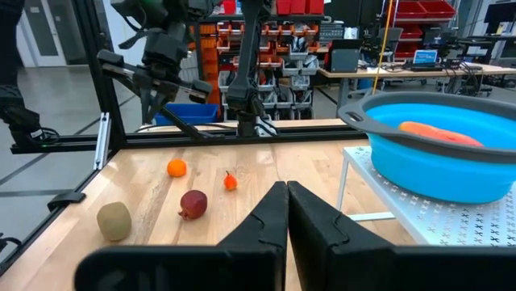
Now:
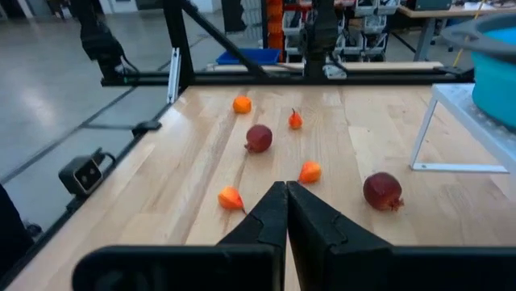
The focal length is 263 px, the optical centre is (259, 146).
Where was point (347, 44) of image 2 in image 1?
[278, 100]
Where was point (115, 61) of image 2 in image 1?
[32, 127]
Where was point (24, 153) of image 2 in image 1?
out of view
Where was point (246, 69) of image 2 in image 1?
[180, 130]
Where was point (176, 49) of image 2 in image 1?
[105, 114]
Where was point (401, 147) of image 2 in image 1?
[327, 200]
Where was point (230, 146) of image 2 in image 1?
[164, 214]
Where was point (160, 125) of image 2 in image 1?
[83, 197]
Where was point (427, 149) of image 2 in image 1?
[349, 200]
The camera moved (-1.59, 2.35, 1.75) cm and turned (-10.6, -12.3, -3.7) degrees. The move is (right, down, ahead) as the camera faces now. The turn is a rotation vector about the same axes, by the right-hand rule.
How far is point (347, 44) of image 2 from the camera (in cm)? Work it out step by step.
Match in image 1: (278, 100)
Lens distortion: small
Without the rotation = (278, 100) rotated by (10.6, 12.3, 3.7) degrees = (344, 48)
Disparity in y = 48 - 44 = 4 px, too small to triangulate
Depth ≈ 222.9 cm
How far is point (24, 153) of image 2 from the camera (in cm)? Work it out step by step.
Match in image 1: out of view, so can't triangulate
Depth ≈ 209.0 cm
